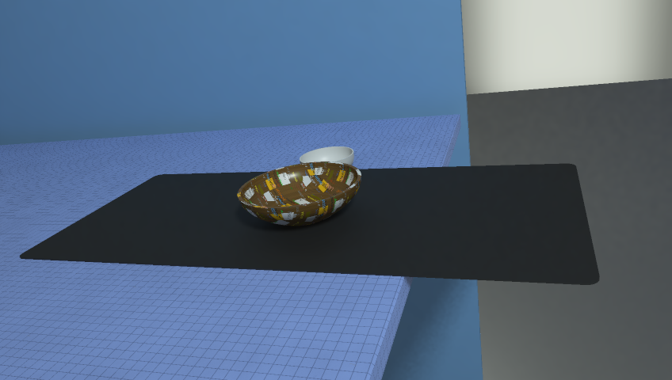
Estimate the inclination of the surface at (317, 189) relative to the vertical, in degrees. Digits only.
55

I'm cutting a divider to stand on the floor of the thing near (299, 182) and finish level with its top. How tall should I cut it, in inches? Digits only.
1.5

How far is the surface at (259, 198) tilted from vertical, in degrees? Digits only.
45

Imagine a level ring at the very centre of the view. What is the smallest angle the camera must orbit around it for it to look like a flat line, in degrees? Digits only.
21

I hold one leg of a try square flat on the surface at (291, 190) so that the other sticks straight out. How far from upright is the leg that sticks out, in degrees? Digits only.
38

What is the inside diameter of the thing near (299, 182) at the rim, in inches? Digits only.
5.9

